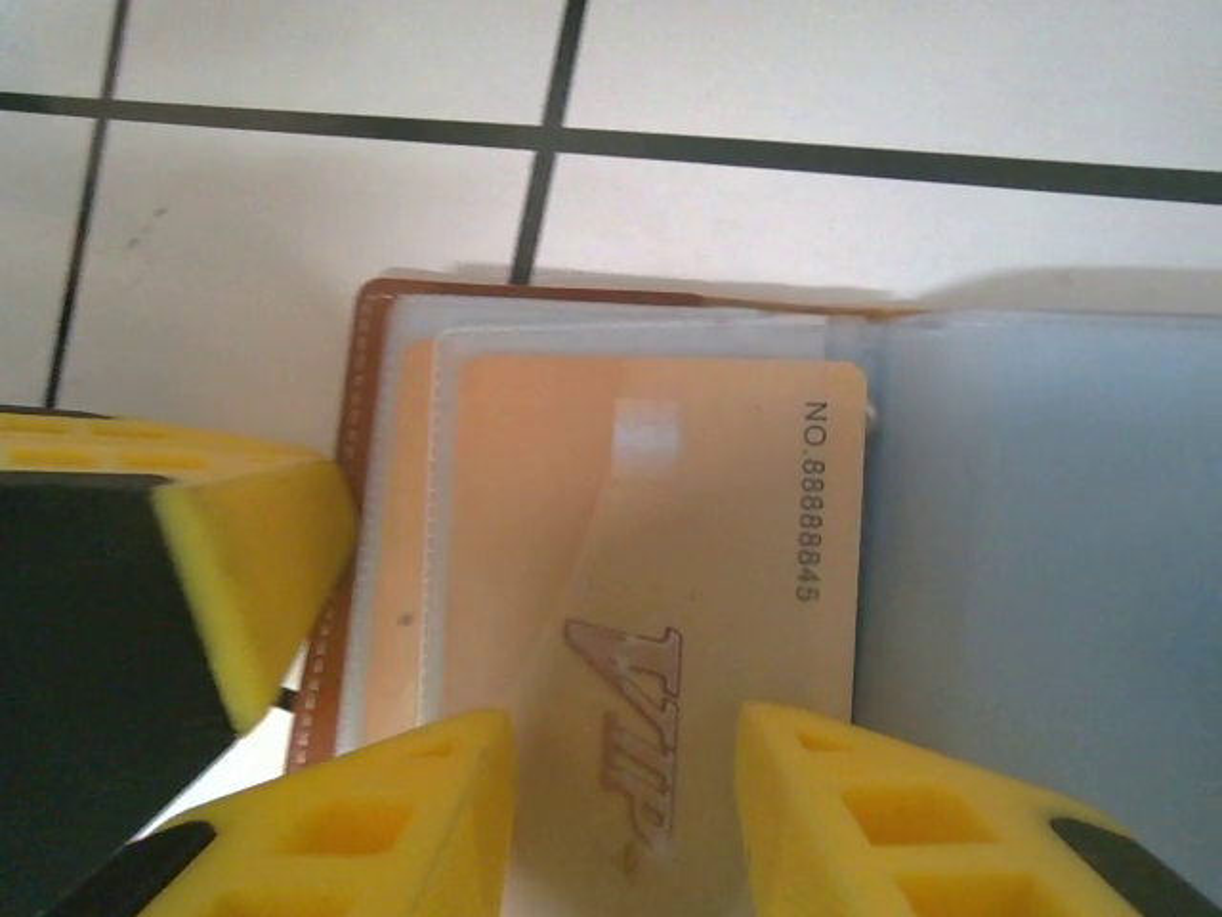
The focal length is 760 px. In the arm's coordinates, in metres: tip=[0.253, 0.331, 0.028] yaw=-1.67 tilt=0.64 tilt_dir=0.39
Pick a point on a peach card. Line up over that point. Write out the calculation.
Peach card: pixel (650, 516)
Spot straight below the gripper: (634, 738)
Error right in the image ≈ 0.002 m
Error up in the image ≈ 0.028 m
Image right, in the arm's axes = (cos(yaw), sin(yaw)) = (cos(-1.67), sin(-1.67)) = (-0.099, -0.995)
Image up, in the arm's axes = (-sin(yaw), cos(yaw)) = (0.995, -0.099)
Move = error right * image right + error up * image up = 0.002 * (-0.099, -0.995) + 0.028 * (0.995, -0.099) = (0.028, -0.005) m
New position = tip + move = (0.253, 0.331) + (0.028, -0.005) = (0.281, 0.326) m
Length of the move = sqrt(0.028^2 + (-0.005)^2) = 0.028 m
Lined up before the move (within 0.02 m)? 0.028 >= 0.02, so no
